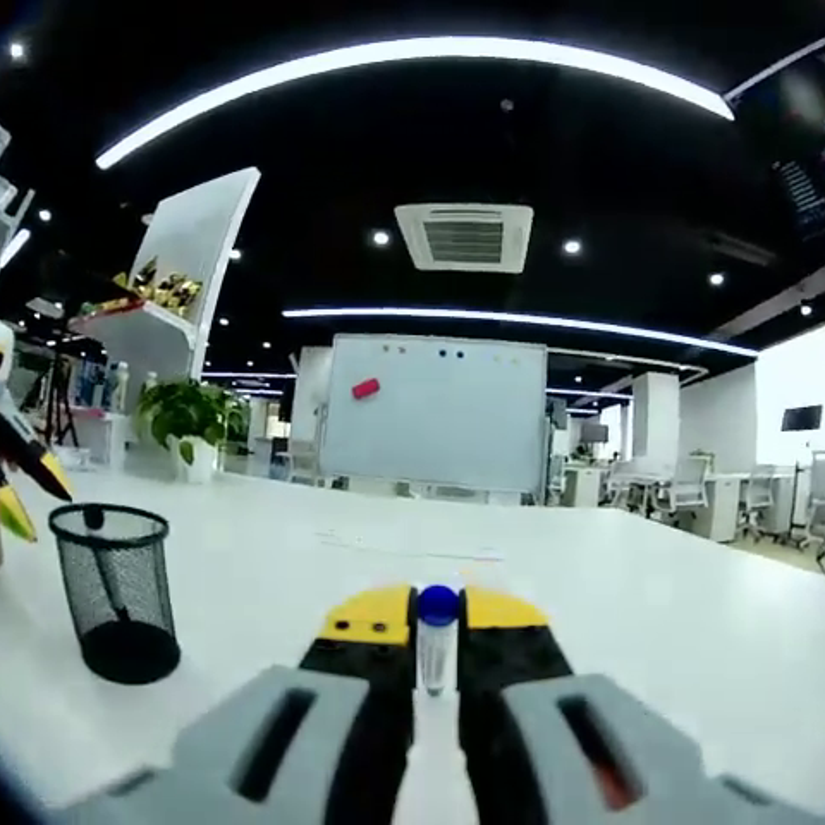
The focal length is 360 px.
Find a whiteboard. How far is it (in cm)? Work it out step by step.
Position in the image: (433, 413)
Edge pixels: (324, 405), (545, 419)
Size in pixels = sqrt((545 - 324)**2 + (419 - 405)**2) = 221 px
Real size ~ 90.7 cm
Distance = focal length * real size / size in pixels = 360 * 90.7 / 221 = 147.7 cm
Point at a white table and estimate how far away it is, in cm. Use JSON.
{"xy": [700, 602], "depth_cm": 28.8}
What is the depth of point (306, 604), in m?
0.298
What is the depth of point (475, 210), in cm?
216.2
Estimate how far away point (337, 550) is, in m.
0.494
